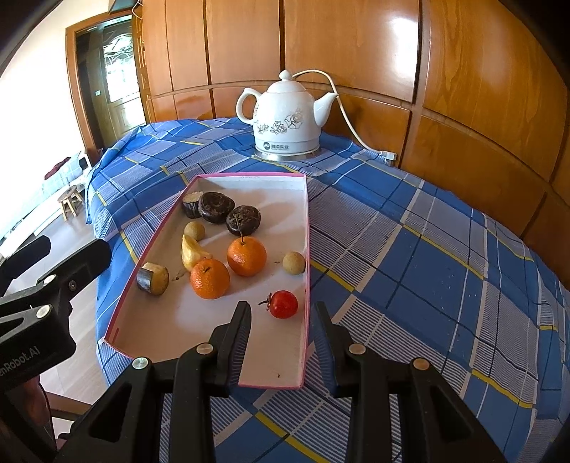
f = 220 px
As for the spot at pixel (293, 259) and the spot at pixel (332, 374), the farther away is the spot at pixel (293, 259).
As for the spot at pixel (401, 275) and the spot at pixel (306, 374), the farther away is the spot at pixel (401, 275).
As for the spot at pixel (151, 156) and the spot at pixel (301, 218), the farther away is the spot at pixel (151, 156).
The spot at pixel (431, 142) lies at a distance from the spot at pixel (293, 259) of about 0.438 meters.
The depth at the spot at pixel (431, 142) is 0.368 meters.
A string stretched from the spot at pixel (306, 374) to the spot at pixel (332, 374) would measure 0.112 meters.
